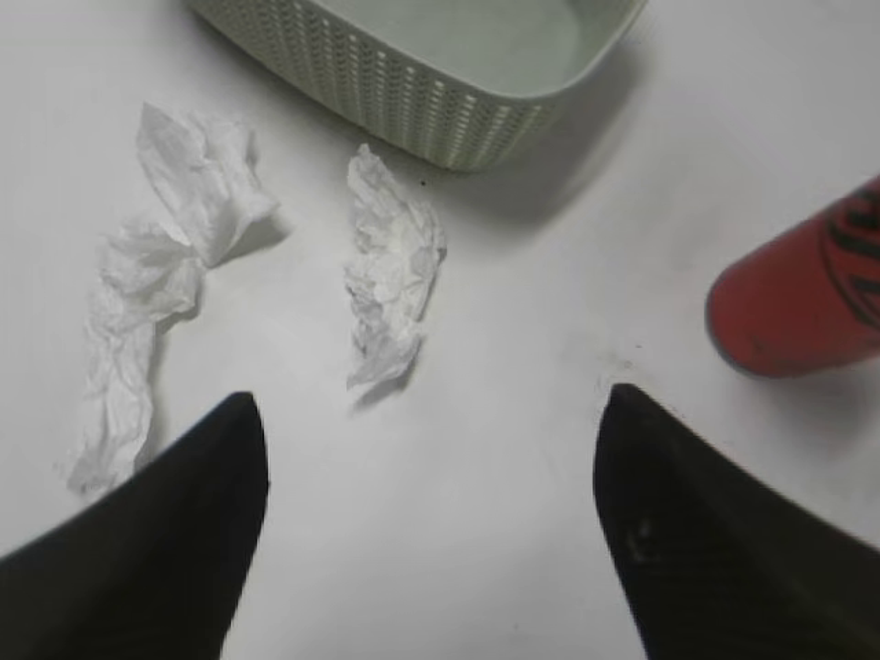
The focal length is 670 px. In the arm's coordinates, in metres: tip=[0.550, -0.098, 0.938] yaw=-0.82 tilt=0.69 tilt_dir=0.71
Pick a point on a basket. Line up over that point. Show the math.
Basket: at (457, 81)
Spot straight below the gripper: (416, 469)
Gap right in the picture ~ 0.011 m
Gap up in the picture ~ 0.117 m
Picture right, in the arm's axes = (cos(yaw), sin(yaw)) = (cos(-0.82), sin(-0.82)) = (0.682, -0.731)
Picture up, in the arm's axes = (-sin(yaw), cos(yaw)) = (0.731, 0.682)
Move = gap right * picture right + gap up * picture up = 0.011 * (0.682, -0.731) + 0.117 * (0.731, 0.682) = (0.093, 0.072) m
New position = tip + move = (0.550, -0.098) + (0.093, 0.072) = (0.643, -0.026) m
Distance to move = sqrt(0.093**2 + 0.072**2) = 0.118 m
Lined up to begin with (within 0.02 m)? 0.118 >= 0.02, so no
